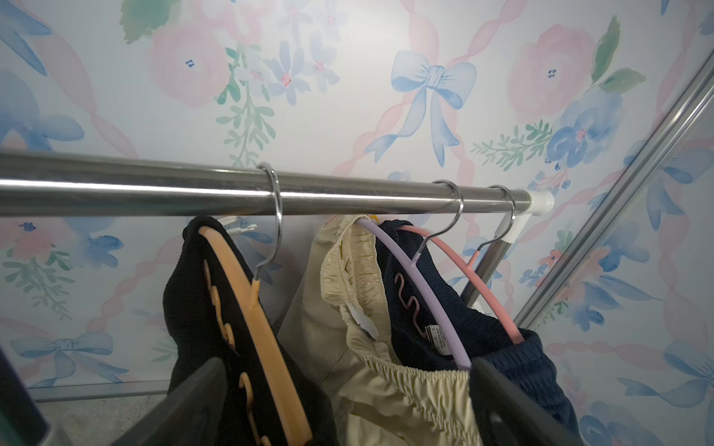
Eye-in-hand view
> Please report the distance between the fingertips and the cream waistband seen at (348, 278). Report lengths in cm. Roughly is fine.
23 cm.
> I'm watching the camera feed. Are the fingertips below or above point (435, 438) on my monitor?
Above.
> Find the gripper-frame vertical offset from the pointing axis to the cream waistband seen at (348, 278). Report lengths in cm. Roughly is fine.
Down by 12 cm.
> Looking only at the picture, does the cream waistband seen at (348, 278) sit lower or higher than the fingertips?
Higher.
